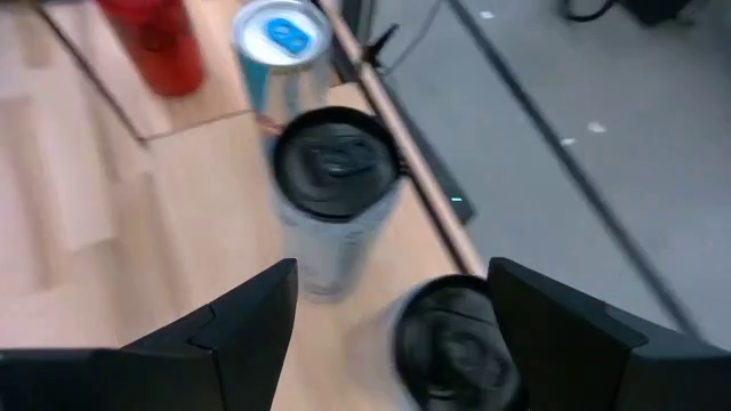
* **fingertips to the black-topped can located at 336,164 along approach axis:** 53 millimetres
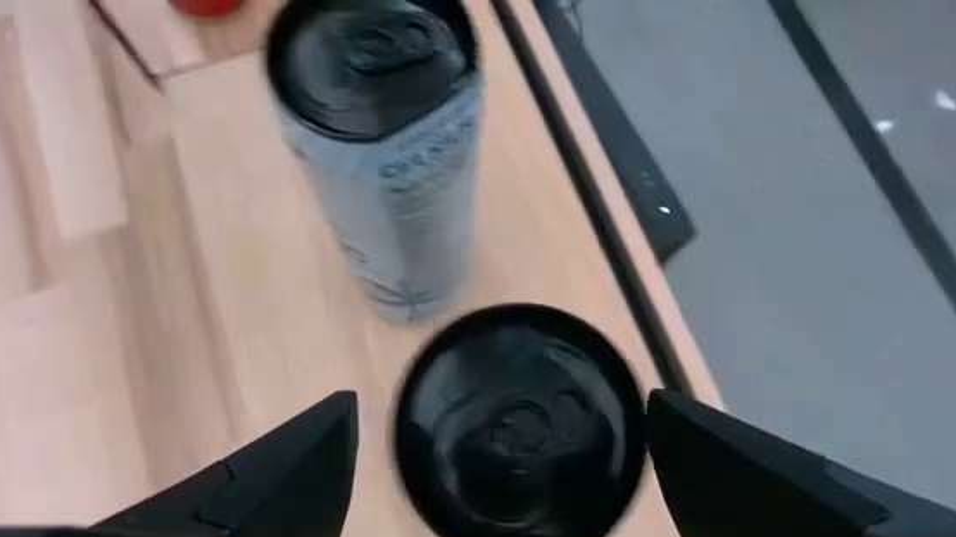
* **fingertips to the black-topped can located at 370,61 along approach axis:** 57 millimetres
